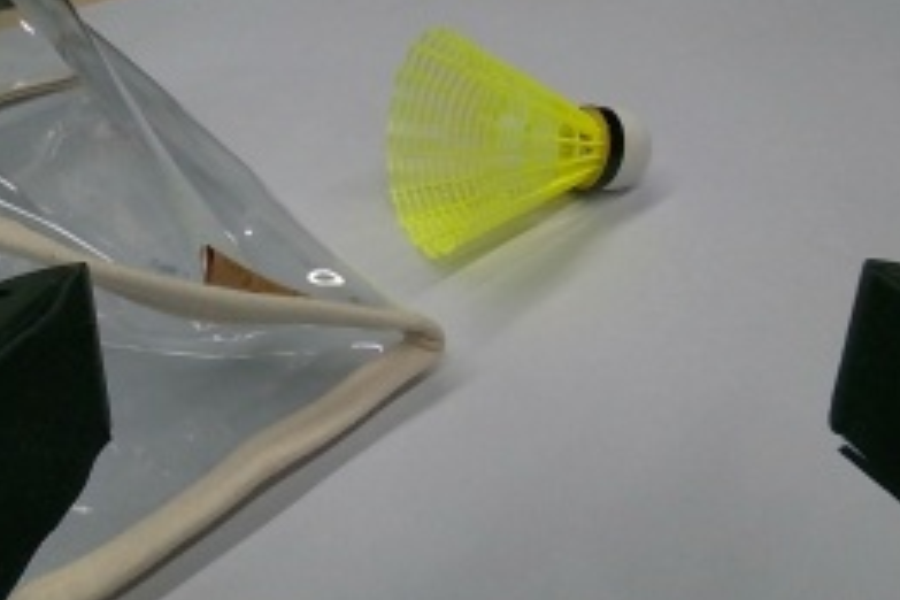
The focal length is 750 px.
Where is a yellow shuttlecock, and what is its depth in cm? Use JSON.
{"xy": [560, 143], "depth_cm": 22.1}
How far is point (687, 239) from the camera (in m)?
0.225
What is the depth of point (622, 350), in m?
0.190
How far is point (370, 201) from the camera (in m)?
0.245
